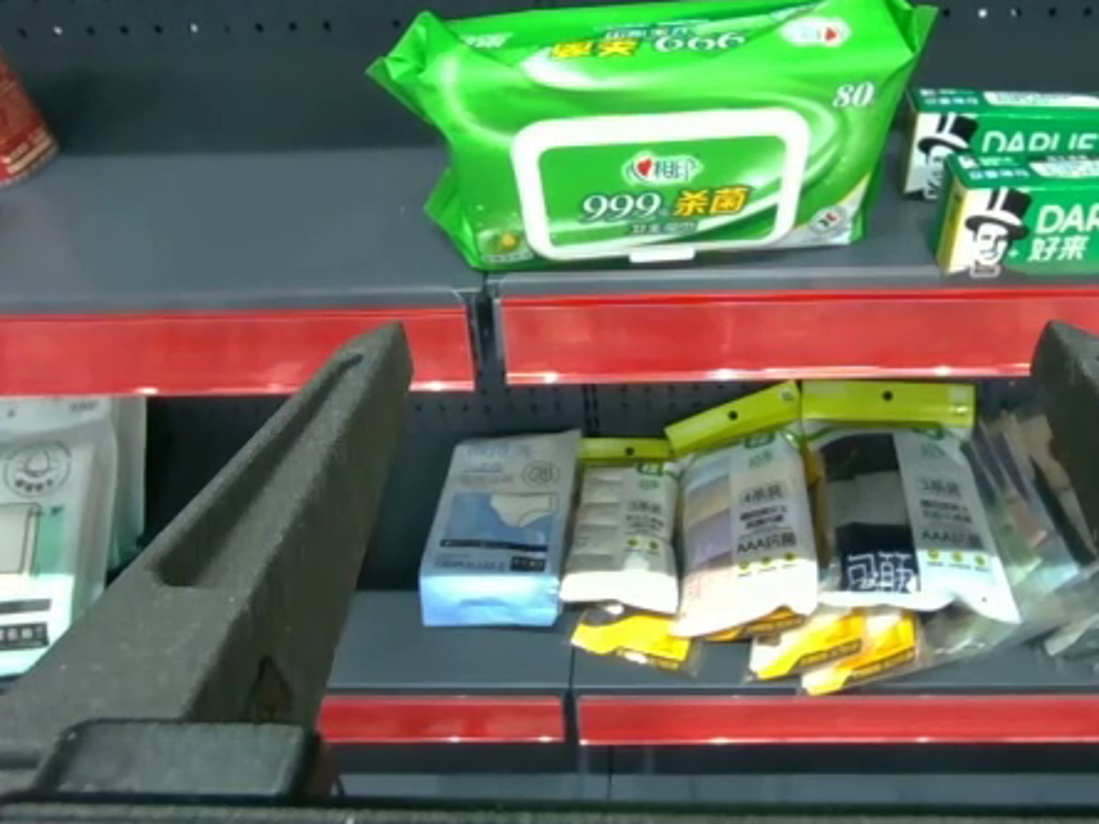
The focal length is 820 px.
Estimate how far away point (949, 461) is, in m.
0.697
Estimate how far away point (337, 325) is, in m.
0.360
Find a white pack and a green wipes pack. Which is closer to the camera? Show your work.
White pack: at (622, 530), depth ≈ 71.6 cm
Green wipes pack: at (667, 129), depth ≈ 29.7 cm
Compare the depths: 29.7 < 71.6
Answer: green wipes pack
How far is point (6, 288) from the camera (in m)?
0.379
